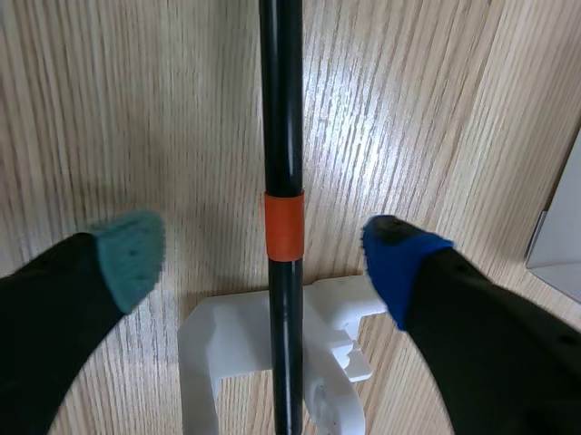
[request] How far is the point at (487, 166) from me, looking through this camera?
Options: 6.3 inches | 9.3 inches
[reply] 6.3 inches
[request] How far is the small white holder at (245, 335) from me, looking through this camera?
Options: 5.3 inches | 10.8 inches
[reply] 5.3 inches
[request] How far is the point at (349, 300) from me, looking through this camera?
Options: 9.9 inches | 5.6 inches
[reply] 5.6 inches
[request] How far is the point at (123, 281) from me, looking through this camera?
Options: 0.8 inches | 2.3 inches | 1.3 inches | 4.0 inches
[reply] 4.0 inches
